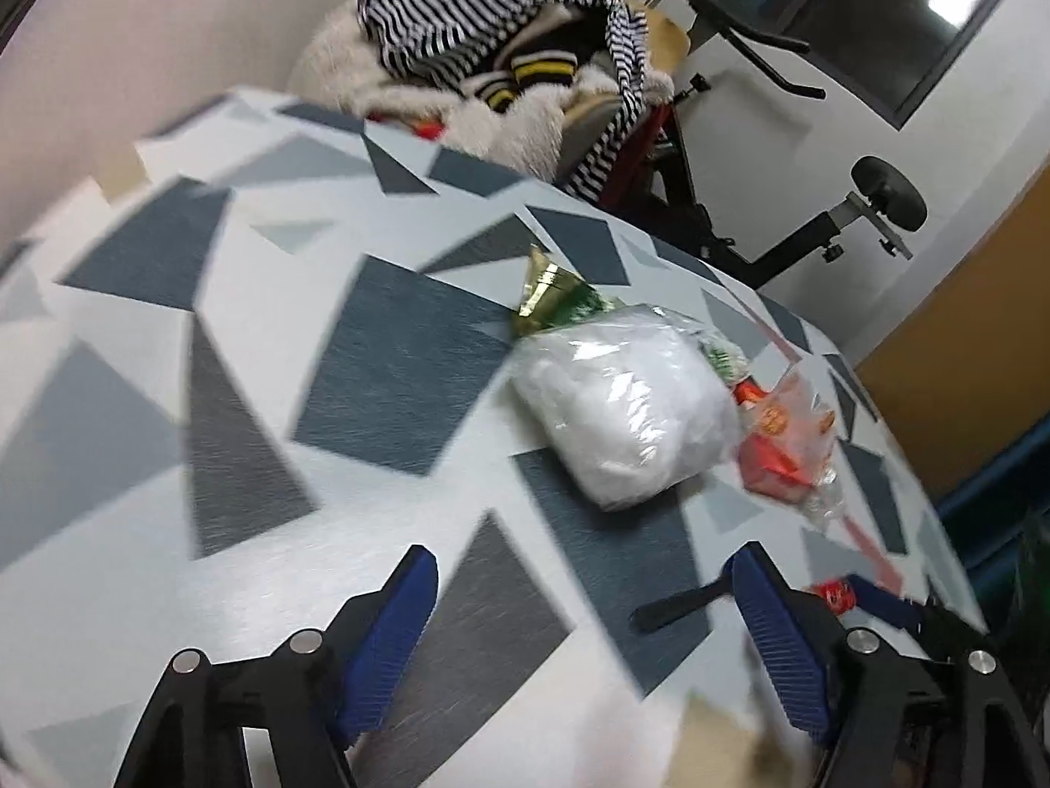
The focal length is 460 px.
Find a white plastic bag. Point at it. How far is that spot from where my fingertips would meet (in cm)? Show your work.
Where the fingertips would meet: pixel (581, 545), depth: about 13.1 cm
White plastic bag: pixel (633, 408), depth: about 20.5 cm
Forward = object depth - fingertip depth = 20.5 - 13.1 = 7.4 cm
Right of the fingertips: about 2.3 cm
Down from the fingertips: about -4.2 cm
Distance = sqrt(forward^2 + right^2 + down^2) = sqrt(7.4^2 + 2.3^2 + (-4.2)^2) = 8.8 cm
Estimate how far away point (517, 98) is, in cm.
55.2
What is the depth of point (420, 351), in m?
0.231
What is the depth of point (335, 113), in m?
0.368
